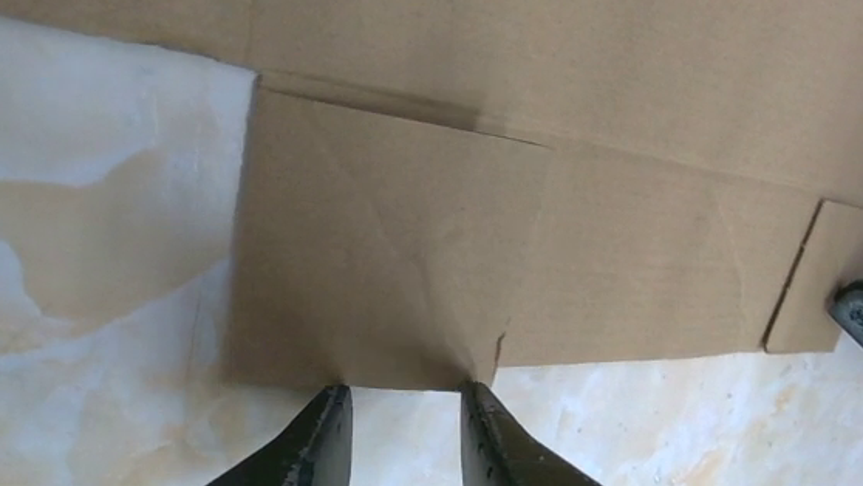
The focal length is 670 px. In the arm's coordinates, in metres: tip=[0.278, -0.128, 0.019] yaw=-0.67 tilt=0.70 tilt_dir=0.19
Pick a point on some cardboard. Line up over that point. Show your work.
Cardboard: pixel (845, 236)
Going straight down, the gripper lands at: (382, 381)
Error right in the picture ≈ 0.189 m
Error up in the picture ≈ 0.012 m
Picture right, in the arm's axes = (cos(yaw), sin(yaw)) = (cos(-0.67), sin(-0.67)) = (0.784, -0.621)
Picture up, in the arm's axes = (-sin(yaw), cos(yaw)) = (0.621, 0.784)
Move = error right * picture right + error up * picture up = 0.189 * (0.784, -0.621) + 0.012 * (0.621, 0.784) = (0.156, -0.108) m
New position = tip + move = (0.278, -0.128) + (0.156, -0.108) = (0.434, -0.236) m
Distance to move = sqrt(0.156^2 + (-0.108)^2) = 0.190 m
Lined up before moving (within 0.02 m)? 0.190 >= 0.02, so no
